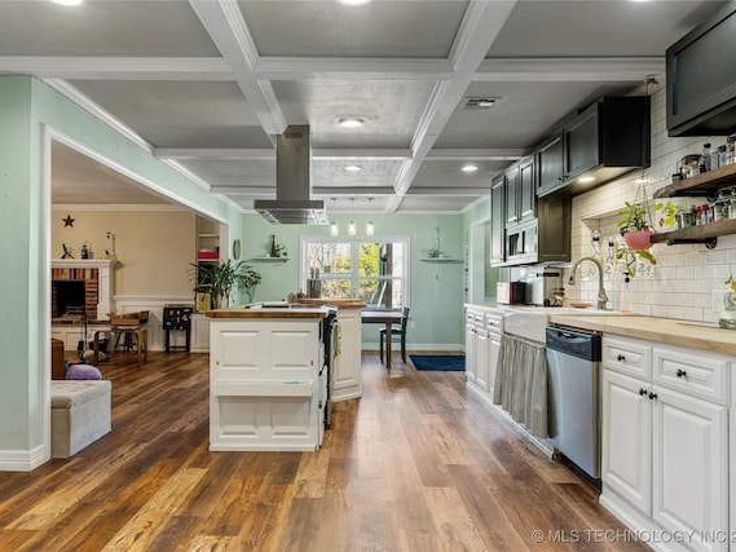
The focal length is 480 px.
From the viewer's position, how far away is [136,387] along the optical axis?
5283 mm

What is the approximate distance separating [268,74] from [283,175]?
1483mm

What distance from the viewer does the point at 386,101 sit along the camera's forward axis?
3519 mm

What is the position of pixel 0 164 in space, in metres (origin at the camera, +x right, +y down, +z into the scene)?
(-2.27, -0.69, 2.91)

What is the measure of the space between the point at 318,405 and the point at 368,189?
3.84 metres

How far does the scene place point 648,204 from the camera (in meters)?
3.22

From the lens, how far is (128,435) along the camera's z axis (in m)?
3.61

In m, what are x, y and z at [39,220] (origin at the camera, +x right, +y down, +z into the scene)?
(-2.10, -0.36, 3.02)

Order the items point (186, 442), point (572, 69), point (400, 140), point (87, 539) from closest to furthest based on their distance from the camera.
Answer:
1. point (87, 539)
2. point (572, 69)
3. point (186, 442)
4. point (400, 140)

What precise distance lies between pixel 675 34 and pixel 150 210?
25.1ft

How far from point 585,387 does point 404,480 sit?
116cm

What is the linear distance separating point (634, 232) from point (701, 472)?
68.2 inches

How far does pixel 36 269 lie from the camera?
2997mm

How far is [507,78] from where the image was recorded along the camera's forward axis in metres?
2.97

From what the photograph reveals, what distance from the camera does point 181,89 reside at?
3285mm

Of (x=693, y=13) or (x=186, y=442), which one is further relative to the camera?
(x=186, y=442)

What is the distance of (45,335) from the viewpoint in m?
3.07

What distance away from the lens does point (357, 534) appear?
2.20 m

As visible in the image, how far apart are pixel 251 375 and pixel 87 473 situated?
1118mm

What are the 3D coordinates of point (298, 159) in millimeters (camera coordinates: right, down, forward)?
(-619, -1028, 4238)

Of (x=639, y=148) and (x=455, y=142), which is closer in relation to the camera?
(x=639, y=148)

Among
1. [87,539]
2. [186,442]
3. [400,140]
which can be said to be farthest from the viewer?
[400,140]

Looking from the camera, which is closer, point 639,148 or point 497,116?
point 639,148
